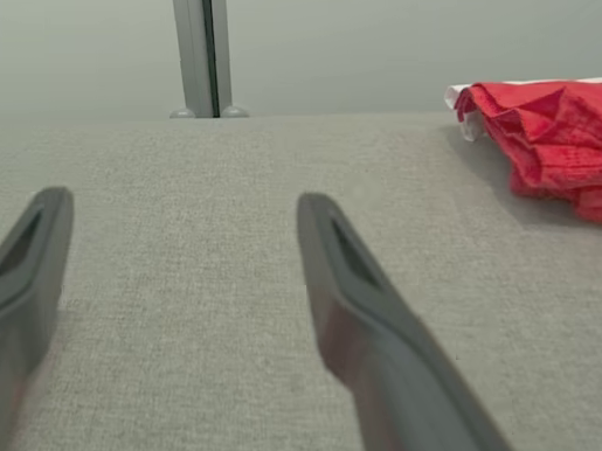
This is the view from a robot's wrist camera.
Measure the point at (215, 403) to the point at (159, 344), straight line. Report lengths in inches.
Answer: 1.6 in.
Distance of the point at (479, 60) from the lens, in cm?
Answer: 74.2 cm.
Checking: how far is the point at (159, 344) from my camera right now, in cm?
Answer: 25.0 cm.
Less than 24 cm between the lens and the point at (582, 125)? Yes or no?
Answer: No.
